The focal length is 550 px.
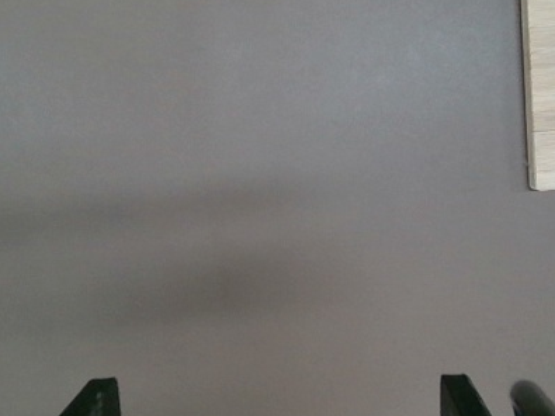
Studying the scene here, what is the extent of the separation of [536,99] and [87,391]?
456mm

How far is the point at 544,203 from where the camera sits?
0.500 metres

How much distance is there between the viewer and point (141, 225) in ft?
1.740

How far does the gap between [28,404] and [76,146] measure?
0.266 meters

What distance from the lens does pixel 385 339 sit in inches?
20.97

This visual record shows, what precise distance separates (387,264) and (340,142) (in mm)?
126

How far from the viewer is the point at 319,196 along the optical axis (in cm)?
51.3

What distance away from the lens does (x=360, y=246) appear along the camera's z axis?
0.519 metres

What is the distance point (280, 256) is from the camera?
1.725 ft

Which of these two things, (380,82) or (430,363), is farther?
(430,363)

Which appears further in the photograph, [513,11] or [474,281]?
[474,281]

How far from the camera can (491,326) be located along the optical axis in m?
0.523

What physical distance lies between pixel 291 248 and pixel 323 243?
0.031 meters

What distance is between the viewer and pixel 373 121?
1.636 feet

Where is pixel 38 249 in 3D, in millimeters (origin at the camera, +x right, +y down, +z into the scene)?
(-229, 40, 541)

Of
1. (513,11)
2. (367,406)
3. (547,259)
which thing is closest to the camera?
(513,11)

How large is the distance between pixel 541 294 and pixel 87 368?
17.84 inches

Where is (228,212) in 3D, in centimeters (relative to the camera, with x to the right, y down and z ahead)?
(-4.6, 0.4, 52.2)

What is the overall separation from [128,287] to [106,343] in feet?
0.206

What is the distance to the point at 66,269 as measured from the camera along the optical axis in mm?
542

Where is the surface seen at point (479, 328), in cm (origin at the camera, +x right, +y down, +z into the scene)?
(19.9, 11.8, 52.4)

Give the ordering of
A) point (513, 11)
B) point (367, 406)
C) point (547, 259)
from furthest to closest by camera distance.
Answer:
point (367, 406)
point (547, 259)
point (513, 11)

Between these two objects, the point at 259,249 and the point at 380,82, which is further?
the point at 259,249
